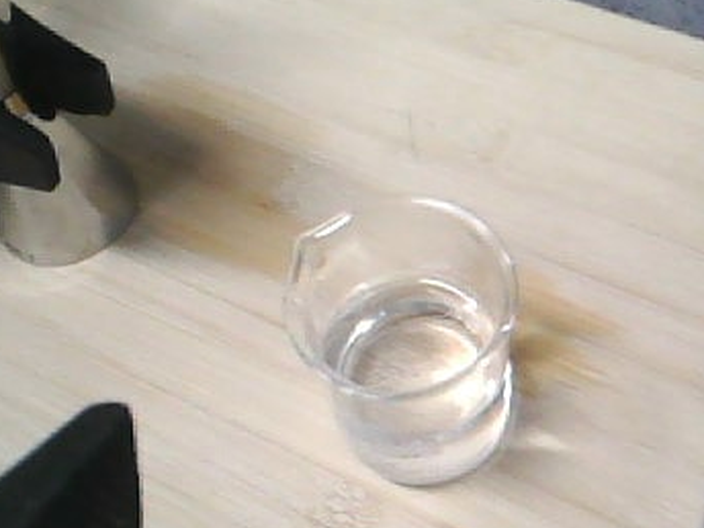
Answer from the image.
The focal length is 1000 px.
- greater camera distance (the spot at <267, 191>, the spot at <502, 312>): The spot at <267, 191>
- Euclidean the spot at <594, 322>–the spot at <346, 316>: 67 mm
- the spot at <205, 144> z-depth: 314 mm
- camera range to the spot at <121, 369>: 275 mm
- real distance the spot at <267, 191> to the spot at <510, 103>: 79 mm
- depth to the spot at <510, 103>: 305 mm
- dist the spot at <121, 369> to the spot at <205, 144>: 77 mm
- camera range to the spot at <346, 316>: 250 mm
